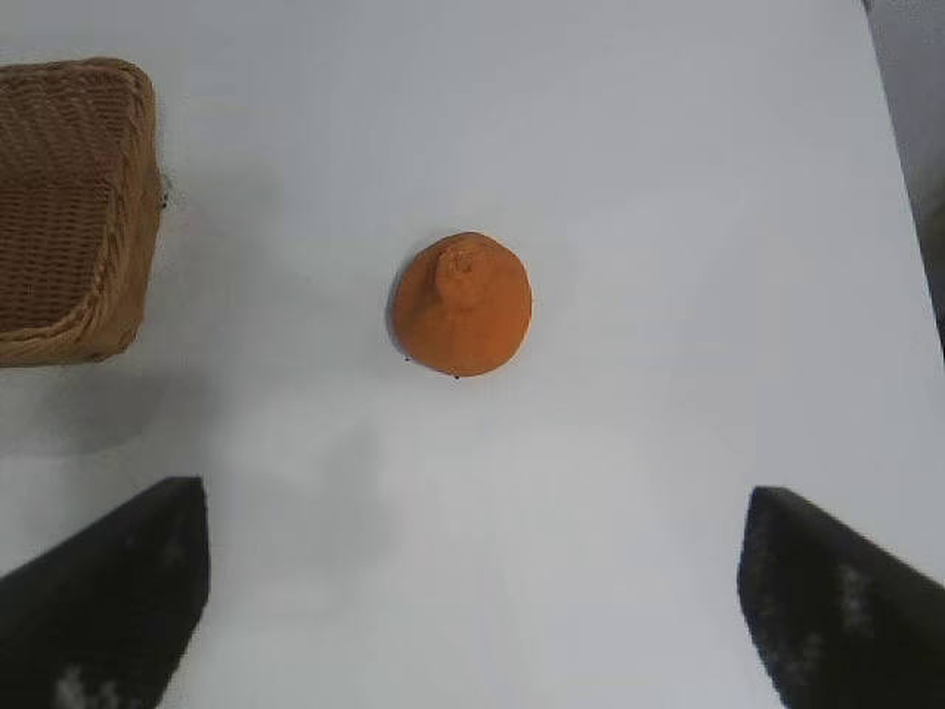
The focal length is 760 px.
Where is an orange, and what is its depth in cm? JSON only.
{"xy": [462, 303], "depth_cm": 37.1}
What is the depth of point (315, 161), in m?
0.44
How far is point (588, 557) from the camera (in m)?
0.38
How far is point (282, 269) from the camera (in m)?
0.43
